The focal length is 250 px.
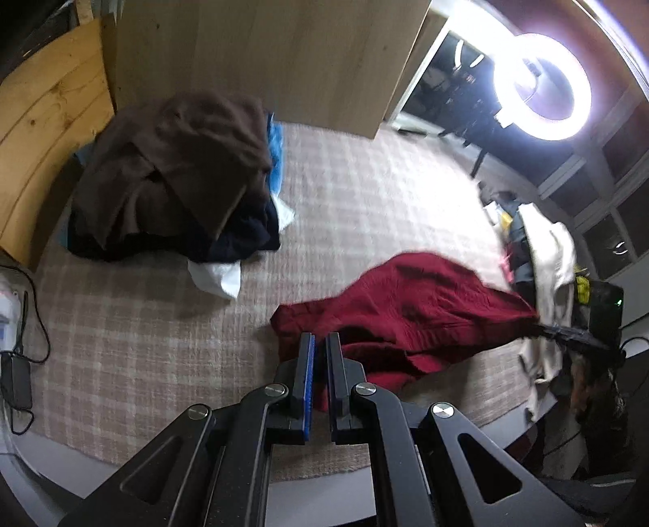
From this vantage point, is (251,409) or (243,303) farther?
(243,303)

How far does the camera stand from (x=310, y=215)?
0.337 m

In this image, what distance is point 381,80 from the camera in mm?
358

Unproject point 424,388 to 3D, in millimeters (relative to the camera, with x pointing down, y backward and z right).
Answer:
(146, -275, 132)

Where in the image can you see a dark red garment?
[410,312]

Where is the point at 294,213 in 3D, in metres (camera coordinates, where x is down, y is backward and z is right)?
(-0.084, -0.329, -0.035)

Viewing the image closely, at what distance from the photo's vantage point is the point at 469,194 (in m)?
0.509

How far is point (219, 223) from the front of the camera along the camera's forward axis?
21.9cm

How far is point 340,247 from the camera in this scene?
1.077ft

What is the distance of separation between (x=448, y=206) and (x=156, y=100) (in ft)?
1.789

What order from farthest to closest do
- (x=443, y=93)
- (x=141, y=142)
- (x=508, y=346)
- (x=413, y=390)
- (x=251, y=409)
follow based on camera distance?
(x=443, y=93)
(x=508, y=346)
(x=413, y=390)
(x=141, y=142)
(x=251, y=409)

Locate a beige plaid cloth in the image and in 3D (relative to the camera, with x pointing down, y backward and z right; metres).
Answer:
(365,203), at (-0.113, -0.379, 0.071)

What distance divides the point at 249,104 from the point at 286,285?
23.8 cm

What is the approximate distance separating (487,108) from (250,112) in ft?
2.276

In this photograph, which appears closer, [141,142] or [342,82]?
[141,142]

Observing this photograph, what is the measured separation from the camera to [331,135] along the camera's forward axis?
440 mm

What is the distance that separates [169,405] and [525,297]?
1.970 feet

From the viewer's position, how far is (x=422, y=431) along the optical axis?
61mm

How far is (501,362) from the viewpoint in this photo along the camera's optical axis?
0.328 m
